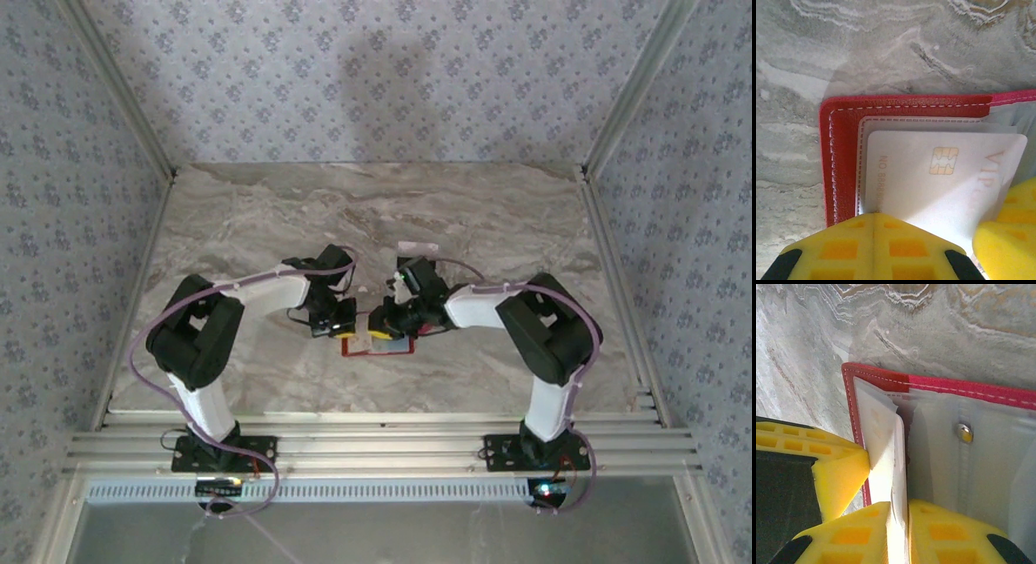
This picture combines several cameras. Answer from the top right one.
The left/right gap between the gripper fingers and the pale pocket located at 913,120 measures 1.4 centimetres to the right.
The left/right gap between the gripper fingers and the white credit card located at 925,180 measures 2.0 centimetres to the right.
